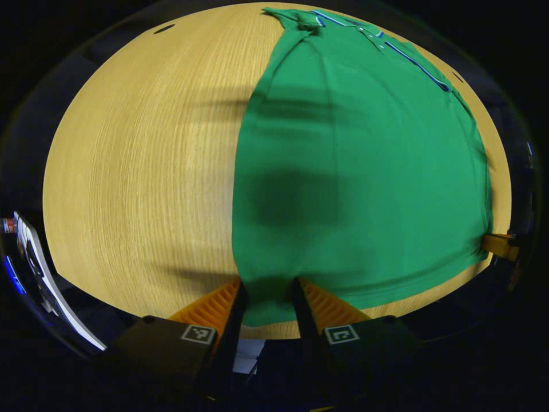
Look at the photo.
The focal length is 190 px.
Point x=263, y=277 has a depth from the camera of 12.9 centimeters.
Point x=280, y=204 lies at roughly 12.6 centimeters from the camera.
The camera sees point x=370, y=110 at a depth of 12.3 centimeters.
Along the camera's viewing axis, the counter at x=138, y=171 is 12.3 centimeters out.
